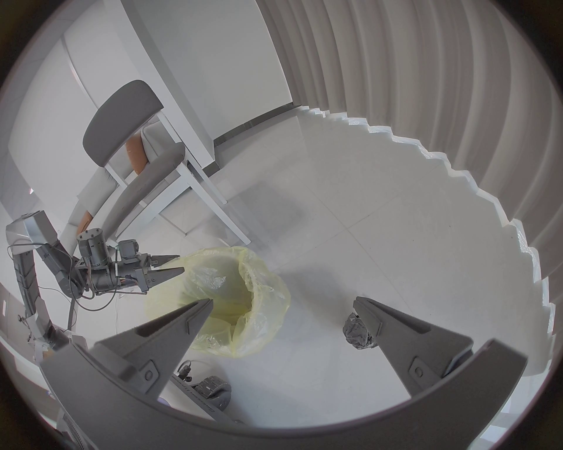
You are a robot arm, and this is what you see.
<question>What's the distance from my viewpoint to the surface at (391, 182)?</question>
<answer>23.5 inches.</answer>
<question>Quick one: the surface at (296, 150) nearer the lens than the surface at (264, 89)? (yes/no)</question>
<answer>Yes.</answer>
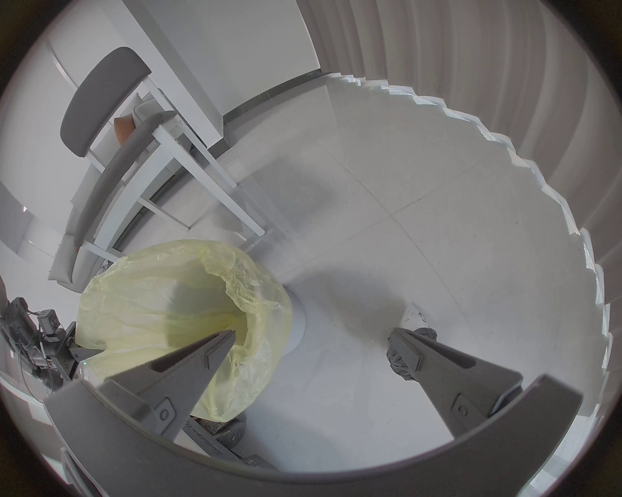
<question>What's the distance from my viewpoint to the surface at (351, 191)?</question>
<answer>20.6 inches.</answer>
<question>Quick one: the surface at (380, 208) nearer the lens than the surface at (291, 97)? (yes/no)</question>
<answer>Yes.</answer>
